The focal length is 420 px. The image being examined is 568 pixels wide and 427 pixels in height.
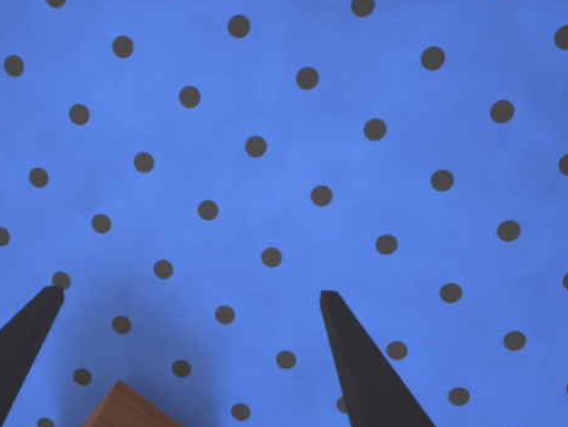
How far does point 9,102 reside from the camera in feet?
0.521

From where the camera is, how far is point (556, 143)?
171 mm

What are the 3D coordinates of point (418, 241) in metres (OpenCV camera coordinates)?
(0.053, 0.011, 0.179)

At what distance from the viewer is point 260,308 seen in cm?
18.4

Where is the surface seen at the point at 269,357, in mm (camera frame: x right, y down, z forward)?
(-7, 62, 190)

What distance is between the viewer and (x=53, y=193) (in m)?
0.169

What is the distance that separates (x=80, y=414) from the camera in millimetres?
195

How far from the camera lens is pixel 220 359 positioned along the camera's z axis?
0.623 ft

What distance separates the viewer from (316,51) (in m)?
0.159

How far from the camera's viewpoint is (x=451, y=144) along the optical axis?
17.0cm

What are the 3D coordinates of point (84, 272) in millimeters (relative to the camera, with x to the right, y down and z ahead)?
(-88, 26, 178)

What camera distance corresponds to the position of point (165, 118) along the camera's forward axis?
0.163 metres
